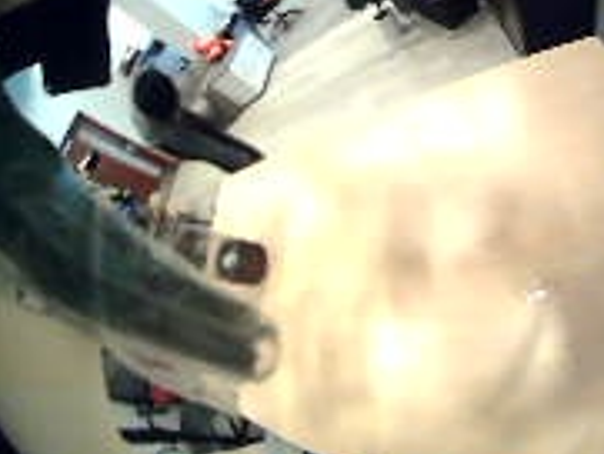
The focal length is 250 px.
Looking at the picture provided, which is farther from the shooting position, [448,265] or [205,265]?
[205,265]

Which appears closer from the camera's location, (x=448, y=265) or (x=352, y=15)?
(x=448, y=265)

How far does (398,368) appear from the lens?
377 millimetres

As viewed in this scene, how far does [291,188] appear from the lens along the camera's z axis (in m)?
0.671

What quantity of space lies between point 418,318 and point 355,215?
0.231m

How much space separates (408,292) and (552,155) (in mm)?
322

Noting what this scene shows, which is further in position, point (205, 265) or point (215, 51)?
point (215, 51)

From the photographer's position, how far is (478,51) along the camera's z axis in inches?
37.54

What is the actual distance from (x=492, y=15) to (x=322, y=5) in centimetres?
251.0

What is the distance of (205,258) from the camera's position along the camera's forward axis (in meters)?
0.553

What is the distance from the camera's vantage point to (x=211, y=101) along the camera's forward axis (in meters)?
2.745

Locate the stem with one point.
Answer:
[101, 252]

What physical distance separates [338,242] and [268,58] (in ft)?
9.980

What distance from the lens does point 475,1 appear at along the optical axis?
2.957 ft

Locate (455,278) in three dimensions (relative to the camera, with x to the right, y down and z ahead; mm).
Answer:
(226, 90, 340)

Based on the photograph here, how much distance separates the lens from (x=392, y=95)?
1361mm

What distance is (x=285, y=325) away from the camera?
0.581m

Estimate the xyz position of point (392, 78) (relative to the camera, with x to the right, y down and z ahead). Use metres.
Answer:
(0.573, -0.980, 1.388)

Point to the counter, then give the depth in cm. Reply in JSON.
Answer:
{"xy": [478, 262], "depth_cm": 31.7}
